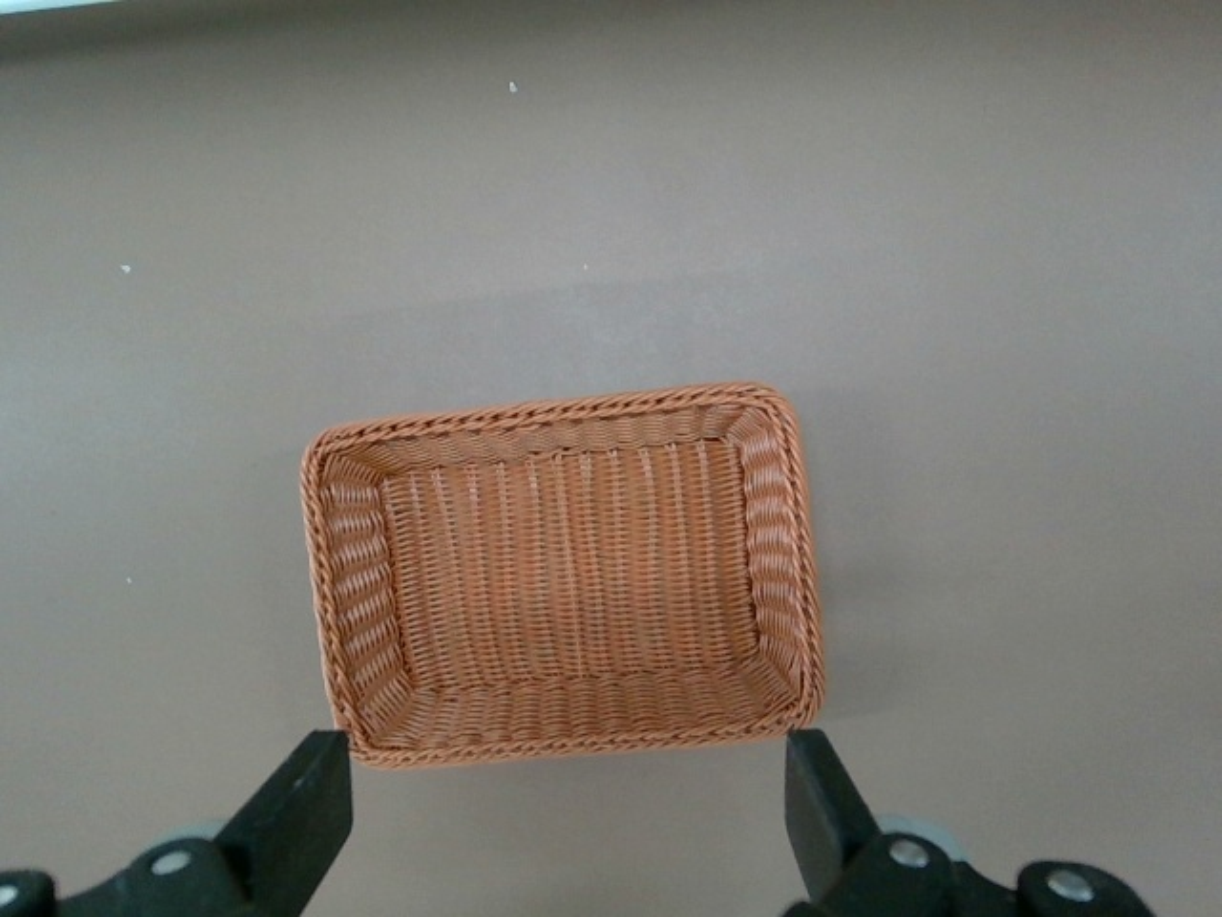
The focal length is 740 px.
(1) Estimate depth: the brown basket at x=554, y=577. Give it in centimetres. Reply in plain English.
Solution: About 54.9 centimetres from the camera.
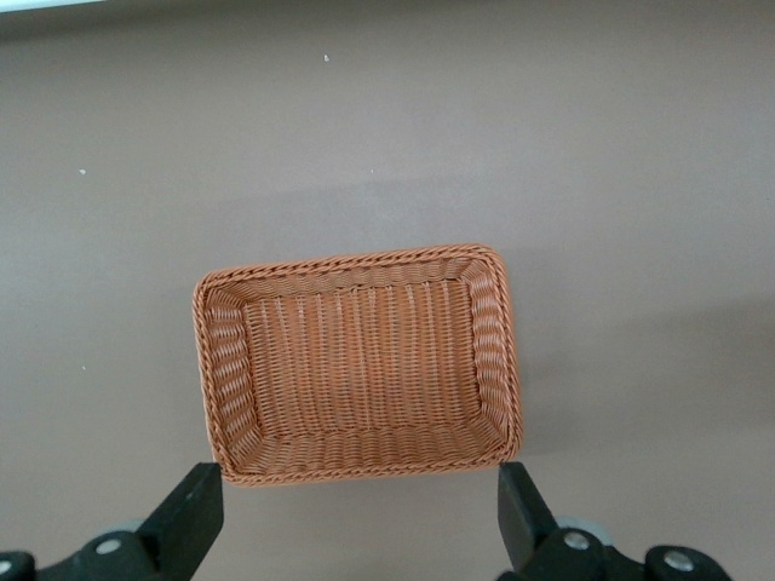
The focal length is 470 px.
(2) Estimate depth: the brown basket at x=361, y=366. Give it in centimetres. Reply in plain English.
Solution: About 55.2 centimetres from the camera.
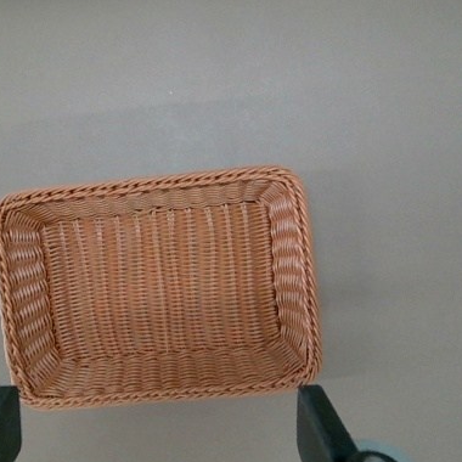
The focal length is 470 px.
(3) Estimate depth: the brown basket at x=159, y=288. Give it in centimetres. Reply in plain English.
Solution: About 55.2 centimetres from the camera.
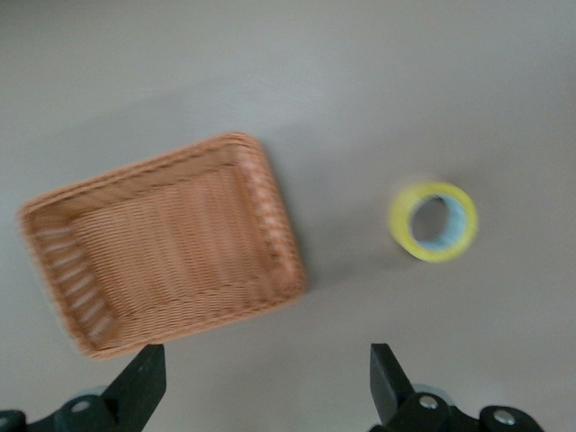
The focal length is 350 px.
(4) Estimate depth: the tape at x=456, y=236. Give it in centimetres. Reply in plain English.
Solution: About 50.0 centimetres from the camera.
